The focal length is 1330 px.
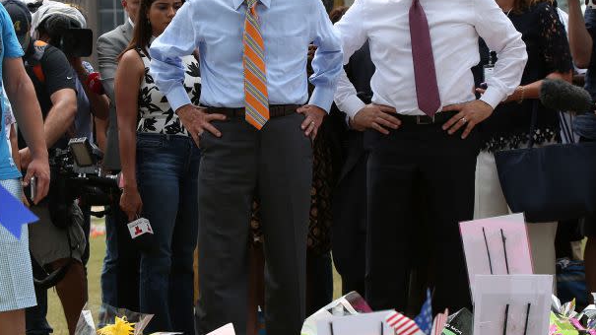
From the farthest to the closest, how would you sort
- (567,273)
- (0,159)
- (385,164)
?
(567,273) → (385,164) → (0,159)

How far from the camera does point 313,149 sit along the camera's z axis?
7.06m

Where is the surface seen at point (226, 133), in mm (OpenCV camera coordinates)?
(-311, -147, 5756)

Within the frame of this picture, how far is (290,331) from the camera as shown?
228 inches

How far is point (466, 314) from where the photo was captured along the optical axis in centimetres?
561

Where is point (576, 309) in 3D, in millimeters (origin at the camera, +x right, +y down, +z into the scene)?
(1414, 722, 6852)

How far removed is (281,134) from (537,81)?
1788 mm

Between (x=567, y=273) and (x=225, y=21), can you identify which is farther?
(x=567, y=273)

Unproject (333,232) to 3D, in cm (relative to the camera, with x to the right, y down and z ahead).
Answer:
(19, 34, 710)

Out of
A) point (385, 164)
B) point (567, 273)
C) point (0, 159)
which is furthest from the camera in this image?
point (567, 273)

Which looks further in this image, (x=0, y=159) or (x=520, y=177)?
(x=520, y=177)

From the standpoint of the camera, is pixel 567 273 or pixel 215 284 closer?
pixel 215 284

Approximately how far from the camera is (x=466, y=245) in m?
4.73

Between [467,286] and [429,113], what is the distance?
32.4 inches

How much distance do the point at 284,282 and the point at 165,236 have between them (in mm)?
967

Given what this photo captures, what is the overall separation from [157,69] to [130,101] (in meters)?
0.71

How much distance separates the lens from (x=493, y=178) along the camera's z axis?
6.82 m

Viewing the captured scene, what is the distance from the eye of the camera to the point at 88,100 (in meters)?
7.64

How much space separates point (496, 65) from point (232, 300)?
1.77 meters

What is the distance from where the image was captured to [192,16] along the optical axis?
232 inches

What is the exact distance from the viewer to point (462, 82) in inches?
247

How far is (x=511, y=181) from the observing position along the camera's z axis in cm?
666

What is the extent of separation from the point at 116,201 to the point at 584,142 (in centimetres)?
244
